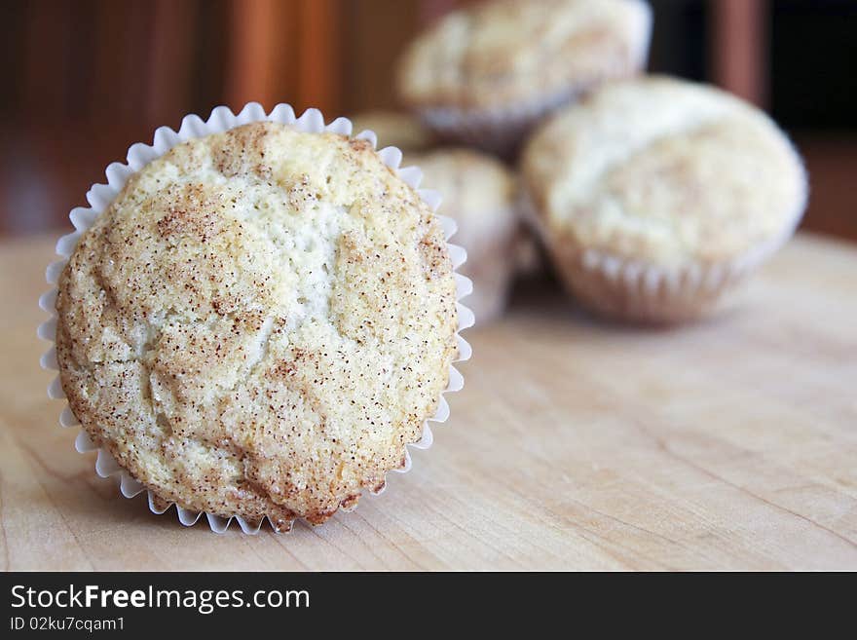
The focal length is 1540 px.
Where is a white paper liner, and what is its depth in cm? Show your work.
Position in the image: (166, 145)
Endpoints: (49, 387), (419, 172)
Apparent size = √((419 − 49)² + (387 − 172)²) = 428 px
Physical size ≈ 7.3 cm
Depth = focal length × physical size / apparent size = 1540 × 7.3 / 428 = 26.3 cm
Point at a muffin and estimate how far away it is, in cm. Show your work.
Position in the image: (256, 322)
Endpoints: (125, 486), (388, 168)
Apparent size = √((388 − 125)² + (486 − 168)²) = 413 px
Physical size ≈ 6.6 cm
Depth = focal length × physical size / apparent size = 1540 × 6.6 / 413 = 24.6 cm
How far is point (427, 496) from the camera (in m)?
0.268
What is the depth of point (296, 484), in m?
0.242
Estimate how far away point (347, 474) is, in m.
0.245
